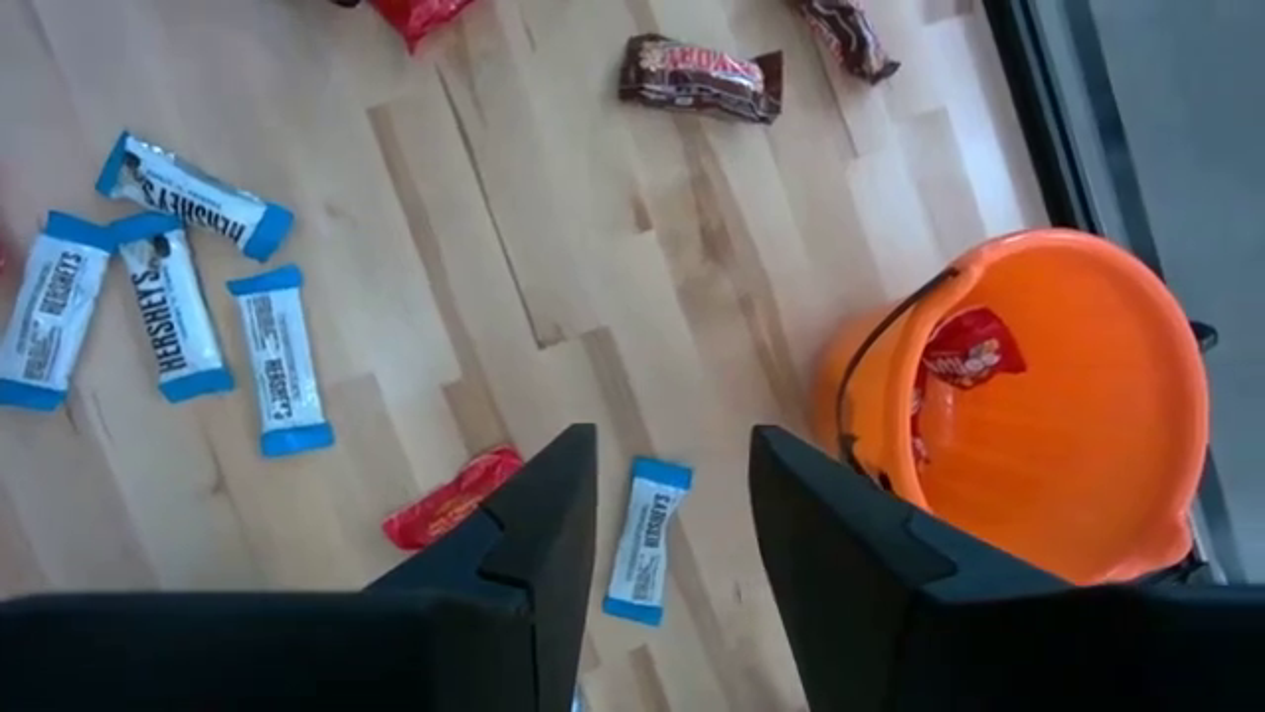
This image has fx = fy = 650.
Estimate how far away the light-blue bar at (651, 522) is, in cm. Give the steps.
Real size ≈ 9.2 cm
Edges: (632, 620), (664, 461)
Size in the image = √((664 - 632)² + (620 - 461)²) = 162 px
Depth = focal length × real size / size in the image = 650 × 9.2 / 162 = 36.9 cm
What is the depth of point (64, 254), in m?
0.31
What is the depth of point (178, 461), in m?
0.33
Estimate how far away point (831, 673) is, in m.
0.08
